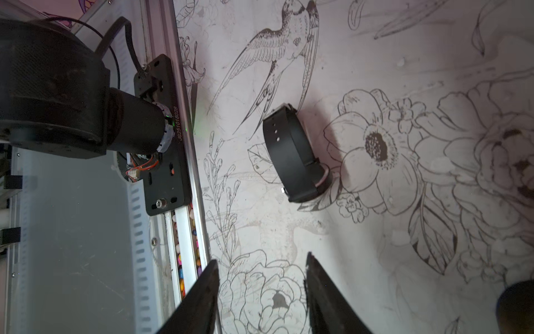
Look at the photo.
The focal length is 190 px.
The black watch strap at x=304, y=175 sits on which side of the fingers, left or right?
Right

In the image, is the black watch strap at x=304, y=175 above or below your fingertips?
Above

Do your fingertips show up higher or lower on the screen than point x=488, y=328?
Higher

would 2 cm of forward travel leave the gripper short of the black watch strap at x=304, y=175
Yes

